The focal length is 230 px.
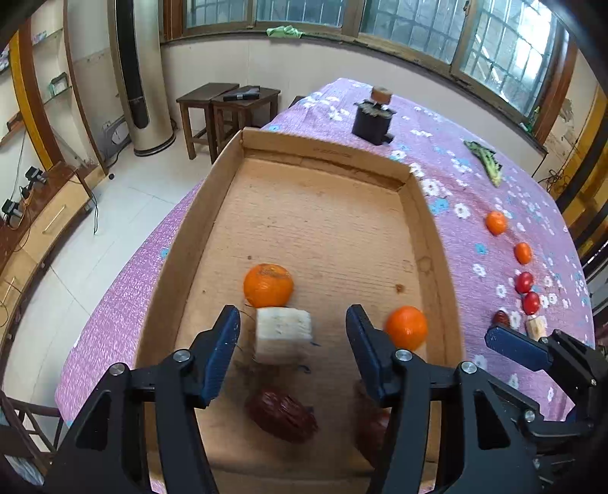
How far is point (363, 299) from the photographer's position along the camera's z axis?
0.577 ft

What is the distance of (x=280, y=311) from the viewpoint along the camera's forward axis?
13.0 centimetres

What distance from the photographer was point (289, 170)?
0.823 feet

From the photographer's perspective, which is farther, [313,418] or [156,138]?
[156,138]

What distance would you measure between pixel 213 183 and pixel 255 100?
1172 millimetres

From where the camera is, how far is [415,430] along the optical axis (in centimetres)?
4.2

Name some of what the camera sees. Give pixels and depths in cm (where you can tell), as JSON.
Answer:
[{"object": "brown cap", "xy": [380, 96], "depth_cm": 28.4}, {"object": "green vegetable", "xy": [486, 162]}, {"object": "dark red date", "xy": [281, 416], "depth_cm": 10.3}, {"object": "white chunk", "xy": [283, 334], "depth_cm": 12.1}, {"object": "cardboard tray", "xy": [323, 146], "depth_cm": 23.6}]

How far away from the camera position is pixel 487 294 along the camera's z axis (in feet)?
0.640

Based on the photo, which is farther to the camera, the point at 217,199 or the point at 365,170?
the point at 365,170

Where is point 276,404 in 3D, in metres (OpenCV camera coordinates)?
(-0.008, 0.084, 0.107)

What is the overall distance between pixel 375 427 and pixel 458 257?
0.684 ft

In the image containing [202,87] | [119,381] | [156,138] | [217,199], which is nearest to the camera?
[119,381]

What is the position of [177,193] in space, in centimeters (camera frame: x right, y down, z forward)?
(-70.5, -34.0, 129.0)

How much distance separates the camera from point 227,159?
0.685 ft

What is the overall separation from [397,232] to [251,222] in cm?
14.6

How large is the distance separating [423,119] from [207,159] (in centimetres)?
142.2

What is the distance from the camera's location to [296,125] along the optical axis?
324mm

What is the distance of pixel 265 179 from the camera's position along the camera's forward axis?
23.7cm
